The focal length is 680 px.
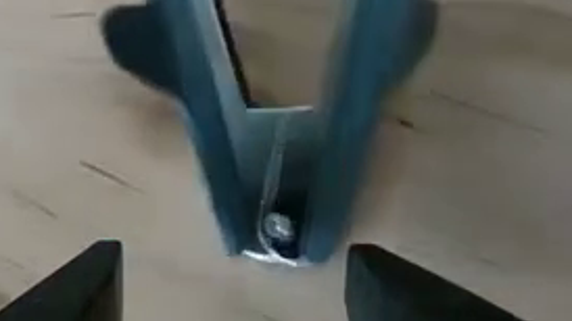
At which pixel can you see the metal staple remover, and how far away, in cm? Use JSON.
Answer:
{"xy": [282, 153], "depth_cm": 11.9}

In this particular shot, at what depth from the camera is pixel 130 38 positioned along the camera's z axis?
127mm

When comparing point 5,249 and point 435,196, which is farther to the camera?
point 5,249

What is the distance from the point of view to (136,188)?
0.141 meters

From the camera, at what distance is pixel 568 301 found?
114mm

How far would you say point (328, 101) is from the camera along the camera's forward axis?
0.386 ft

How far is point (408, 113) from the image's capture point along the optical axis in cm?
12.8

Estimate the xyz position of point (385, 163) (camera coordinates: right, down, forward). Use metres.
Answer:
(0.017, 0.001, 0.127)

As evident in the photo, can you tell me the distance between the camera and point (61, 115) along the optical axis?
5.92 inches

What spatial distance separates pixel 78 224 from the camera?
143 mm

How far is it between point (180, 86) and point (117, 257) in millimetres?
37

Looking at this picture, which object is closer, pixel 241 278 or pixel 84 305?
pixel 84 305

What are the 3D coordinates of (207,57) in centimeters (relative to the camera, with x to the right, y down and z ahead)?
(-1.4, -1.8, 11.9)

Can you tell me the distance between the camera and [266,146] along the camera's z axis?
0.391 feet

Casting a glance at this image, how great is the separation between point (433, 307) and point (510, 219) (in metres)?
0.042

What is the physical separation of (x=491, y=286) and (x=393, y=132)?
0.032 m

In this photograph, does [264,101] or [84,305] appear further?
[264,101]

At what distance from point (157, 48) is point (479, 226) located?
0.064 metres
